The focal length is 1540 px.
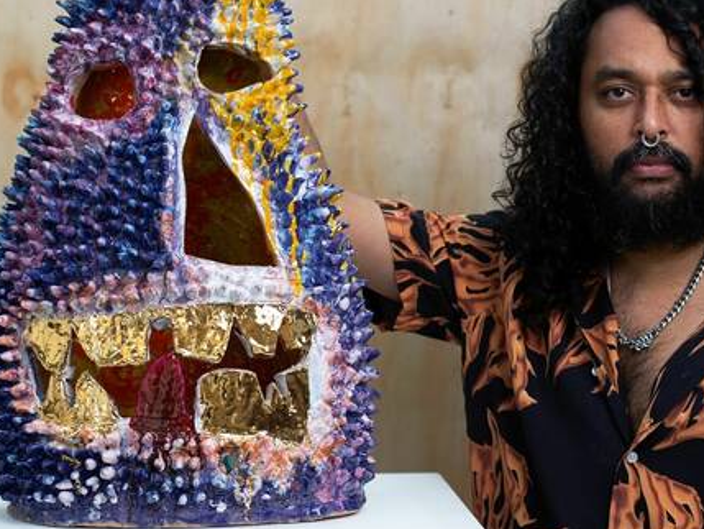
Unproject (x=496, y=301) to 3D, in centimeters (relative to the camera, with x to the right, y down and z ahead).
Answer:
(19, 5, 198)

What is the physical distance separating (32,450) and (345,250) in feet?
1.16

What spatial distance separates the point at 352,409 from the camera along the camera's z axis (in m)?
1.49

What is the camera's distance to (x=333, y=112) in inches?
92.0

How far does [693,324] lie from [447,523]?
528mm

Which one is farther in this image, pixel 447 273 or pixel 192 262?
pixel 447 273

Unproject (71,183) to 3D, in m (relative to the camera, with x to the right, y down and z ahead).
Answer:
(-0.26, -0.07, 1.43)

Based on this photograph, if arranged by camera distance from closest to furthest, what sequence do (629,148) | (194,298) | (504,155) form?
(194,298)
(629,148)
(504,155)

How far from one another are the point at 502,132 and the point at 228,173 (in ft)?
3.12

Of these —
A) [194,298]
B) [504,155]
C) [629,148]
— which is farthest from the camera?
[504,155]

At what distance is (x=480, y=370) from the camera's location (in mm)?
1955

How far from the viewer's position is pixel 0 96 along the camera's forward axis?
7.45ft

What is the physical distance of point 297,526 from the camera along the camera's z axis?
1466 mm

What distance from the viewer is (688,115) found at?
1881 millimetres

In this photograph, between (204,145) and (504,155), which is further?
(504,155)

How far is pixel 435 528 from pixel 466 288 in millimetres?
579

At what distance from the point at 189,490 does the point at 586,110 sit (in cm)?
79

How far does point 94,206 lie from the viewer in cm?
142

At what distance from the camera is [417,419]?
94.0 inches

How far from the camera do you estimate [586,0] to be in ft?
6.54

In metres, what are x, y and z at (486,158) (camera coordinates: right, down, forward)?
(0.21, -0.16, 2.36)

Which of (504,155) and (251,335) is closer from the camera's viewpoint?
(251,335)

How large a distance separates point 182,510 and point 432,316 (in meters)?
0.65
